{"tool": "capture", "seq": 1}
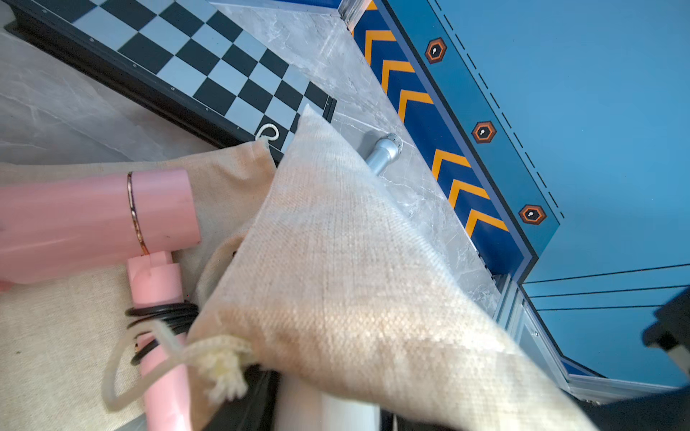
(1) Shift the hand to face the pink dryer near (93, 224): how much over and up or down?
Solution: Left 167 millimetres, then up 6 millimetres.
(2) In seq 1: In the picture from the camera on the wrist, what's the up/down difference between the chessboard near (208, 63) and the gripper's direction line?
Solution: Up 106 millimetres.
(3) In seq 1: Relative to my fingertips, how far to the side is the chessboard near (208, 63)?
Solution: Left 153 millimetres.
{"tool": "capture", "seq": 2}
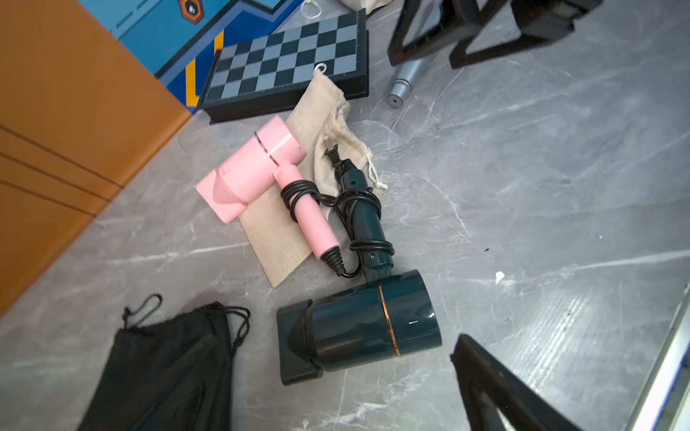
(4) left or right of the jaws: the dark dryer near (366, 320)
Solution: Right.
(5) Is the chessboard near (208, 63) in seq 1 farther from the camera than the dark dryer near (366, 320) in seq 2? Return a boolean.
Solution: True
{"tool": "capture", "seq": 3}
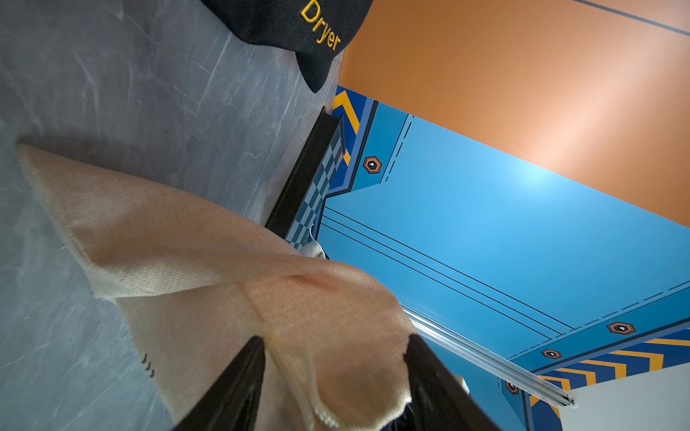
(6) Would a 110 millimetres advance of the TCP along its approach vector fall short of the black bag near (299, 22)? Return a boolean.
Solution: True
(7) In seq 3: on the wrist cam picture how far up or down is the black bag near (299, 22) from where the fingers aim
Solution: Up 123 millimetres.
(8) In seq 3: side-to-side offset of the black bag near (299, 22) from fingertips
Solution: Left 27 millimetres.
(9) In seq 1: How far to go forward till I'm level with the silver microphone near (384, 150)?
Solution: 359 millimetres.
